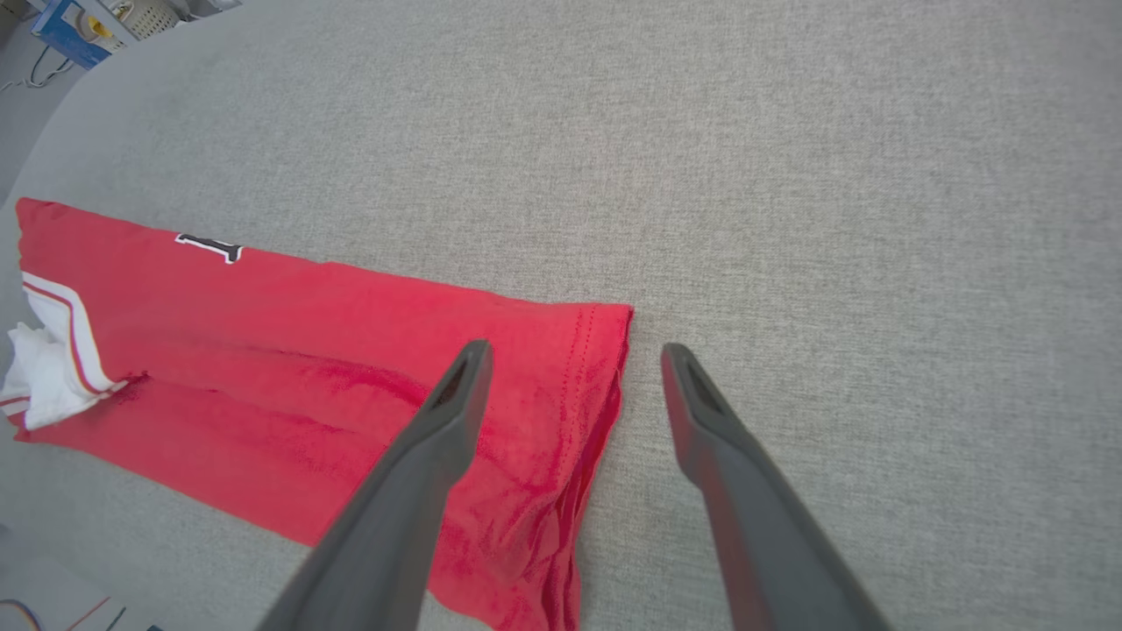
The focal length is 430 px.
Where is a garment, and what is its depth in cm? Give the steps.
Location: (270, 353)
Opposite edges: (277, 532), (326, 264)
Size in the image = √((326 - 277)² + (532 - 264)²) = 272 px
True size ≈ 12.6 cm
Depth = focal length × true size / size in the image = 430 × 12.6 / 272 = 19.9 cm
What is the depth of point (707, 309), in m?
0.16
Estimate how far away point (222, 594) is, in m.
0.21
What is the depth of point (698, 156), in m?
0.18
